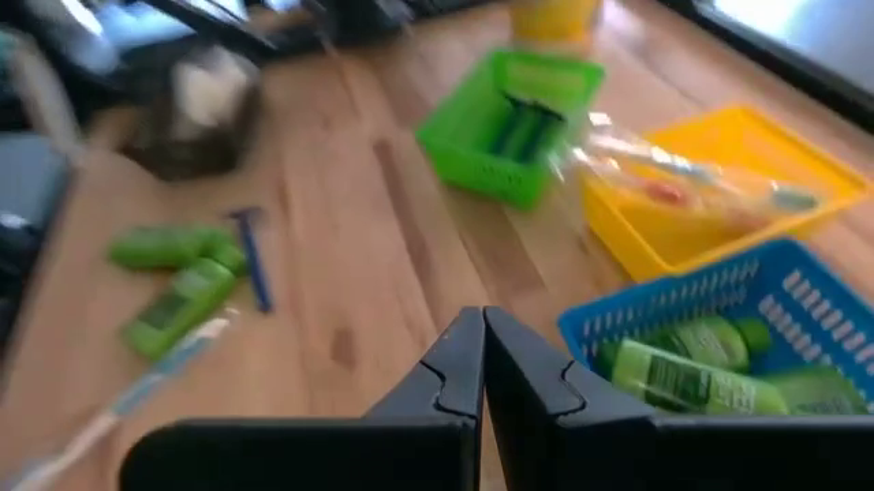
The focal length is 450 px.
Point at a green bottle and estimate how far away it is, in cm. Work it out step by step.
Position in the image: (186, 304)
Edges: (171, 284), (206, 318)
Size in the image = sqrt((206 - 171)^2 + (318 - 284)^2) = 49 px
True size: about 3.7 cm
Depth = focal length * true size / size in the image = 450 * 3.7 / 49 = 34.0 cm
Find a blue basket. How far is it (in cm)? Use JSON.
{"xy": [772, 285], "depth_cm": 26.5}
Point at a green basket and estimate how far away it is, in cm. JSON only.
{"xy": [556, 81], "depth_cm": 41.3}
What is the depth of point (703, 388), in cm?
21.1
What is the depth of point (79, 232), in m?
0.420
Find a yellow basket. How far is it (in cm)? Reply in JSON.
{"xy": [727, 134], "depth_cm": 33.4}
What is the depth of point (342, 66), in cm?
56.2
